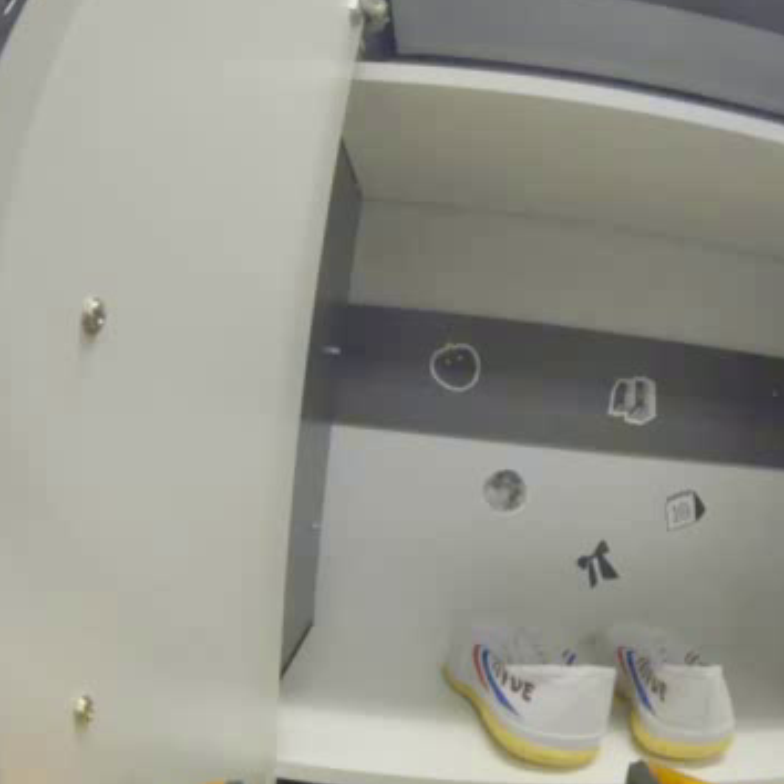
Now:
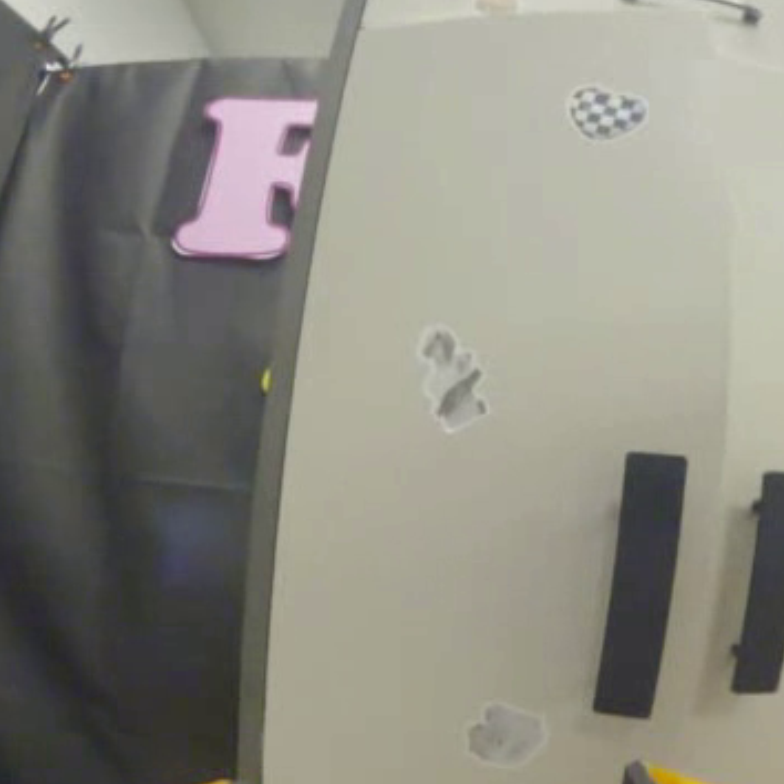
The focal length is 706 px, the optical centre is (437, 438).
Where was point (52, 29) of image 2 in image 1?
out of view
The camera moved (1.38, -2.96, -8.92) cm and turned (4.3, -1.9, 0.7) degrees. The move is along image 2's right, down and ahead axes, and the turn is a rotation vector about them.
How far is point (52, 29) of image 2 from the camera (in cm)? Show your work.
Same point in image 1: out of view, so can't triangulate
Estimated depth ≈ 107.3 cm
